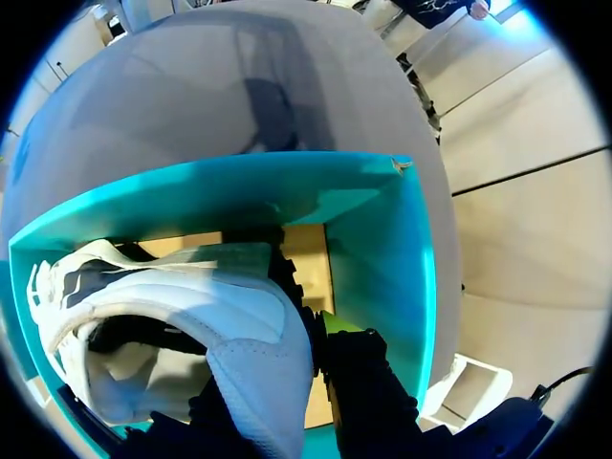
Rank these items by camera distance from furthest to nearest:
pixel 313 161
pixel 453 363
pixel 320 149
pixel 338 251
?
pixel 453 363 → pixel 320 149 → pixel 338 251 → pixel 313 161

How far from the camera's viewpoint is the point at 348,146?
235 millimetres

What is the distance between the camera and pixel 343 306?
181 millimetres

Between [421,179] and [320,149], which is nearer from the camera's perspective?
[320,149]

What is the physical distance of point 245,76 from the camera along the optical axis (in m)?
0.218

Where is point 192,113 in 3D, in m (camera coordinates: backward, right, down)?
(-0.198, -0.145, -0.157)

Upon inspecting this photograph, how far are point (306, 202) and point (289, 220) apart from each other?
0.195 ft

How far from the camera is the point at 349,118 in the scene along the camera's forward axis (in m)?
0.241

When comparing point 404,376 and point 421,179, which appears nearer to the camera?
point 404,376

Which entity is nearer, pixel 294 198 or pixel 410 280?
pixel 410 280

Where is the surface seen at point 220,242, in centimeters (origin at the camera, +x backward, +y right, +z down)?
(-19.0, -8.4, 0.8)

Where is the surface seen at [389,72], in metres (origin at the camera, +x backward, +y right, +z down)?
(-0.278, 0.169, -0.321)

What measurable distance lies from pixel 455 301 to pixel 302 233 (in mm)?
284

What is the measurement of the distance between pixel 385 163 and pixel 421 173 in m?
0.235

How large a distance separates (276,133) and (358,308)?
8.10 inches

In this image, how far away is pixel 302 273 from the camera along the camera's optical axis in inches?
7.99

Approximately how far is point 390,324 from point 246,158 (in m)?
0.117

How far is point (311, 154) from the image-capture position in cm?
7.3

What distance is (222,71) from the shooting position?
211mm

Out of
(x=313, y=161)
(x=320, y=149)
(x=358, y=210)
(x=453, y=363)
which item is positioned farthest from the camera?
(x=453, y=363)

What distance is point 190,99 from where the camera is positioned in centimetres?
19.9

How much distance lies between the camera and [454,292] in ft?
0.839
